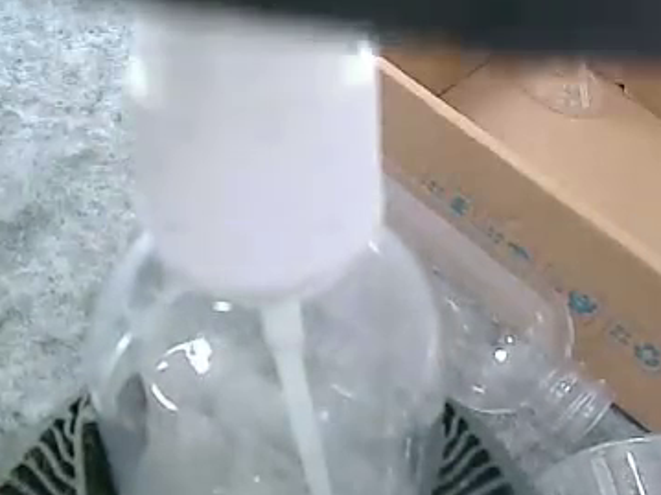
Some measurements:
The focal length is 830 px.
### For this image, determine the depth of the bottle near (249, 400). I need it in inches.
4.1in

### How far back is the surface at (94, 164) relative to the surface at (81, 413), as seen by the camera in inches?
5.3in

### Give me the range from the camera to the surface at (536, 391). I need it in inches.
9.7in

### Give the depth of the surface at (104, 396) relative to the camera. I need it in inches.
4.5in

